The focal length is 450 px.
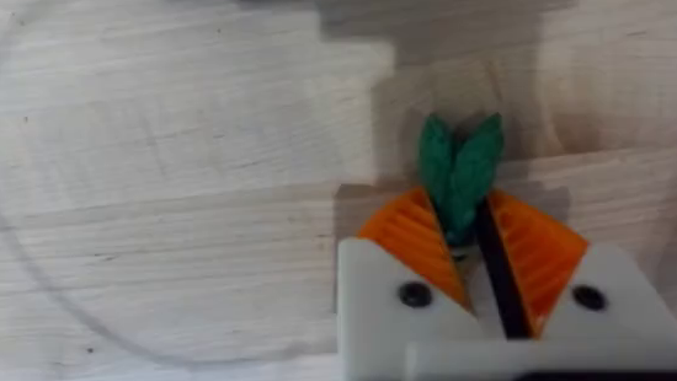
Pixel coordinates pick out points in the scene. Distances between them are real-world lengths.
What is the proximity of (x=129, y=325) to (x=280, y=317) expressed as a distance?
0.07 metres

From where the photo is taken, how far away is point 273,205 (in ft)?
0.67

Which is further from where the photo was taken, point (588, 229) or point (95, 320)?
point (95, 320)

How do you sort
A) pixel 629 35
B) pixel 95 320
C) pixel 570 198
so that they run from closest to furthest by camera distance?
pixel 629 35 < pixel 570 198 < pixel 95 320

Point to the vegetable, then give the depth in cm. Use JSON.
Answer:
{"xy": [460, 172], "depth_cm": 18.5}

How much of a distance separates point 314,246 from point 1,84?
148 millimetres

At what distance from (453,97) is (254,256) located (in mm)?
115

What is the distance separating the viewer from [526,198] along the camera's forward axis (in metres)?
0.20

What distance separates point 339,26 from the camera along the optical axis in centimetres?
17.8

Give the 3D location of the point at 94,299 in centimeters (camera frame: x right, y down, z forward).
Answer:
(-11.9, 5.3, 22.1)

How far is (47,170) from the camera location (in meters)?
0.20

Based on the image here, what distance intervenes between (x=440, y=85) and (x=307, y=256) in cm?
9.8

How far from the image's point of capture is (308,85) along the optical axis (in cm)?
18.6

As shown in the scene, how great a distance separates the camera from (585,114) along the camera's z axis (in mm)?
188

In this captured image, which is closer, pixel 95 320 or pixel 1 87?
pixel 1 87

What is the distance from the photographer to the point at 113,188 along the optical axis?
0.20 metres

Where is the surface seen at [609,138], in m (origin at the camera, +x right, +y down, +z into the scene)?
(0.117, -0.023, 0.191)

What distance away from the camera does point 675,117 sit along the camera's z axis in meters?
0.19
